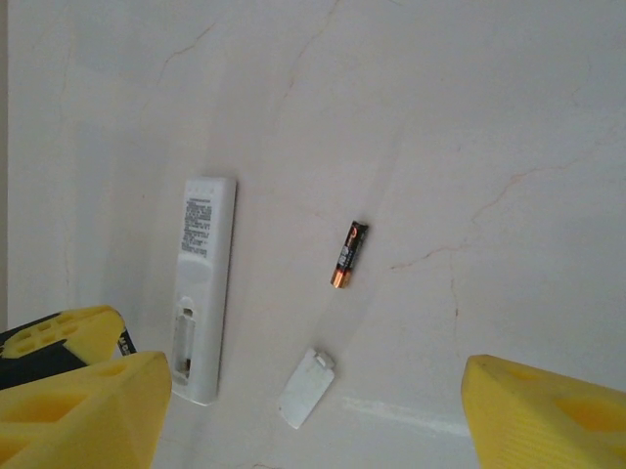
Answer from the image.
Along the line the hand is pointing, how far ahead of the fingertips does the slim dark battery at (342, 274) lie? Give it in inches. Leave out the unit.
5.2
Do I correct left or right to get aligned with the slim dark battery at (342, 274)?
right
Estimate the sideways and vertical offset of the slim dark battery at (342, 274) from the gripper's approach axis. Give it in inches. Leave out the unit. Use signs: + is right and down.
[0.7, 2.2]
